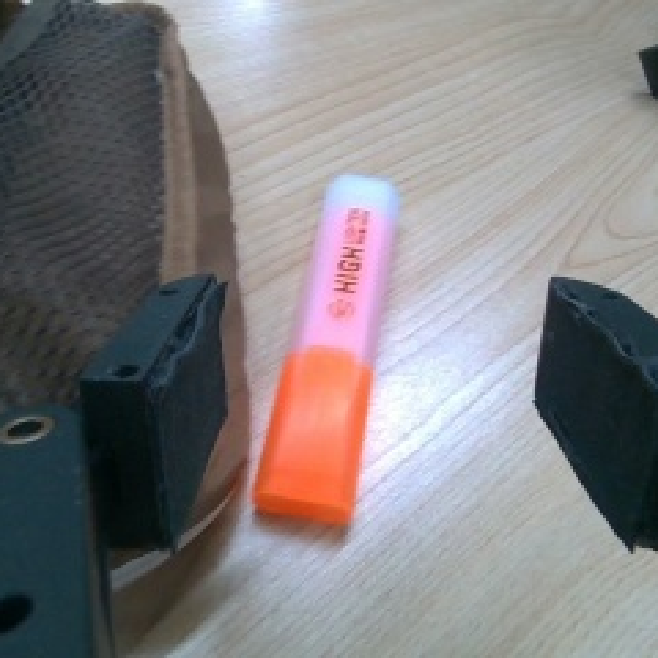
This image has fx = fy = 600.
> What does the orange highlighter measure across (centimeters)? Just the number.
2.2
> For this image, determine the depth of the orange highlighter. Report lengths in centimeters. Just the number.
14.1
